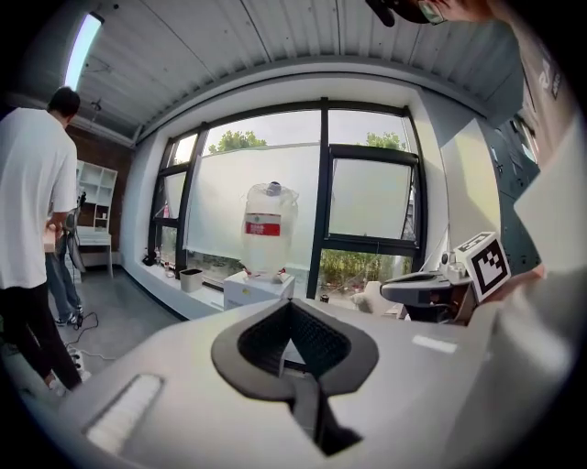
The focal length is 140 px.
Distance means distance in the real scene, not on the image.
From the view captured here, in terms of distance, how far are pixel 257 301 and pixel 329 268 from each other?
0.811 m

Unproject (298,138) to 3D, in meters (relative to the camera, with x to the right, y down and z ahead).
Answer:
(0.059, -0.984, 1.272)

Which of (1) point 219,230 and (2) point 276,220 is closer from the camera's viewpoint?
(2) point 276,220

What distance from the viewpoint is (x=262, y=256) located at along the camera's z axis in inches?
24.07

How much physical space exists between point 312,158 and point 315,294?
1255 mm

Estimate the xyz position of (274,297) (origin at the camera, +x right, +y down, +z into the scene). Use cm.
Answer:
(-7.6, 26.8, 54.3)

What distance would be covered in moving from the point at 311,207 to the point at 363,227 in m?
0.500

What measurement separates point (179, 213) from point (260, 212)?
1.568 meters

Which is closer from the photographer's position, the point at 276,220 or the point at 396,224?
the point at 276,220

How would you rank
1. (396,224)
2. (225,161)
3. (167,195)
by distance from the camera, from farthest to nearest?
(167,195), (225,161), (396,224)

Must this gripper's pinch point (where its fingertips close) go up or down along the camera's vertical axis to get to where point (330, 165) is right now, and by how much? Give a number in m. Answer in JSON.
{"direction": "up", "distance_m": 0.647}

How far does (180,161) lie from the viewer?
1.663 metres

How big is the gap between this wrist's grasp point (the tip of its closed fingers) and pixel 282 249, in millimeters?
551

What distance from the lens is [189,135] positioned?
63.38 inches

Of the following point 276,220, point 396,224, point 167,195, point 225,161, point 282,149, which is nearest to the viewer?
point 276,220

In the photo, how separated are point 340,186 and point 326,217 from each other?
0.346 metres

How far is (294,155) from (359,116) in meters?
0.848

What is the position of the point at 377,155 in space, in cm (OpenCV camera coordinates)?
(76.9, -71.1, 104.5)

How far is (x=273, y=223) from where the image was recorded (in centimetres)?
61.0

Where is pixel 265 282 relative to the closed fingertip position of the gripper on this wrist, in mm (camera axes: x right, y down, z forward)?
(-139, 185, 526)

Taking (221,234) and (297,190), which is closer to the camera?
(297,190)

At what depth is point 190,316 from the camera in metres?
1.097

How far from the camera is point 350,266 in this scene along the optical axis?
1.173 m

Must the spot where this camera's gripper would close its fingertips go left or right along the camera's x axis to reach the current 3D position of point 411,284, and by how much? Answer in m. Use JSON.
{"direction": "right", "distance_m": 0.158}

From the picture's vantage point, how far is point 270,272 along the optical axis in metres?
0.653

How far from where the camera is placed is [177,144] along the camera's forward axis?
1.716 m

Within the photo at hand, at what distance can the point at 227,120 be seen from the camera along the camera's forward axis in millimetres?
1450
